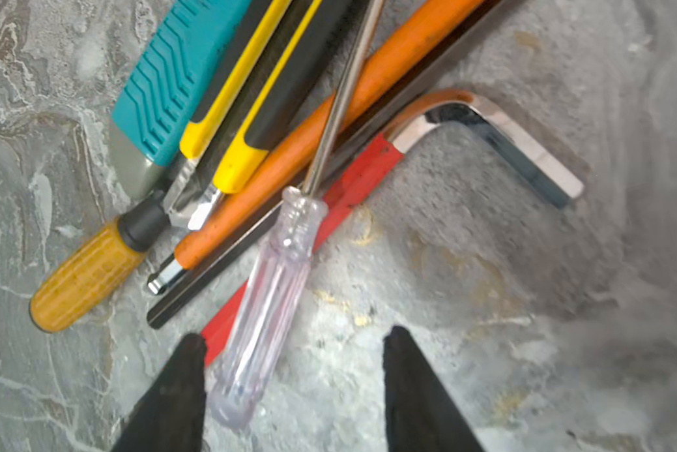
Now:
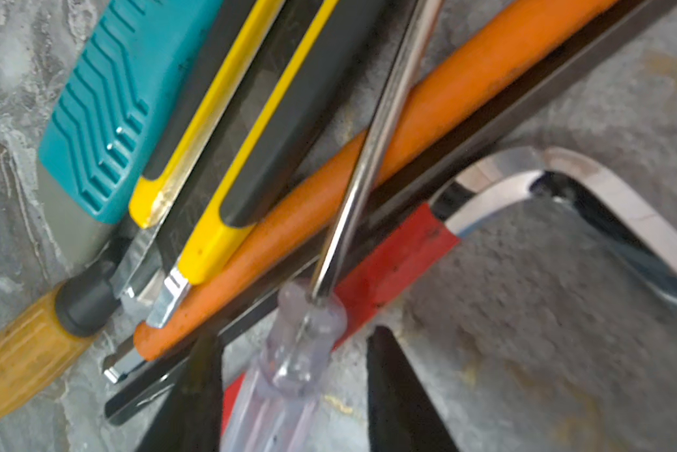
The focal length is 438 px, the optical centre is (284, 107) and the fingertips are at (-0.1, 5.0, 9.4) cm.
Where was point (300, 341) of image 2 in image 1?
[298, 219]
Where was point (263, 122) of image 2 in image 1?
[275, 76]
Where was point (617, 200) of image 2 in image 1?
[501, 122]
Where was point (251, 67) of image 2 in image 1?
[267, 46]
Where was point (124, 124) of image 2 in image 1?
[177, 90]
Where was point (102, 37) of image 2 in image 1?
[165, 31]
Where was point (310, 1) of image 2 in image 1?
[305, 2]
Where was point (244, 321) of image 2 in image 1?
[255, 231]
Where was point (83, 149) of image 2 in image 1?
[146, 109]
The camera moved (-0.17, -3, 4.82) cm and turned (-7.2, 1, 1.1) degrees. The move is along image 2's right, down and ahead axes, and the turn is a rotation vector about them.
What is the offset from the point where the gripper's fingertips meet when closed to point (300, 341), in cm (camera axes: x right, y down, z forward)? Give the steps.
Match in image 1: (298, 219)
Lens distortion: small
Corrected for the turn = (298, 219) rotated by (7.2, -1, -1.1) degrees = (292, 162)
Parallax in y = 162 - 341 = -179 px
Pixels from centre = 162 - 107 = 55 px
Depth = (focal length * move down - pixels from centre * move ahead) / parallax = (438 * (-3) - 55 * 4.82) / (-179) = (-1314 - 265.1) / (-179) = -1579.1 / (-179) = 8.8 cm
Right of the camera ≈ 0.3 cm
Down from the camera ≈ 4.4 cm
From the fingertips = (right, down, depth) - fingertips = (0.3, 4.4, 8.8) - (-0.1, 5.0, 9.4) = (0.4, -0.6, -0.6) cm
Is that point where the fingertips would close? yes
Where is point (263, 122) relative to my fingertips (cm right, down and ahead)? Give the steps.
Match in image 1: (275, 76)
Lens distortion: small
Corrected for the turn = (275, 76) rotated by (7.2, -1, -1.1) degrees = (266, 20)
Parallax in y = 20 - 122 = -102 px
Pixels from centre = 20 - 107 = -87 px
Depth = (focal length * move down - pixels from centre * move ahead) / parallax = (438 * (-3) - (-87) * 4.82) / (-102) = (-1314 - (-419.34)) / (-102) = -894.66 / (-102) = 8.8 cm
Right of the camera = (x - centre x) * depth / focal length = (263 - 284) * 8.8 / 438 = -0.4 cm
Down from the camera = (y - centre y) * depth / focal length = (122 - 107) * 8.8 / 438 = 0.3 cm
From the fingertips = (right, down, depth) - fingertips = (-0.4, 0.3, 8.8) - (-0.1, 5.0, 9.4) = (-0.3, -4.7, -0.6) cm
Is that point where the fingertips would close? no
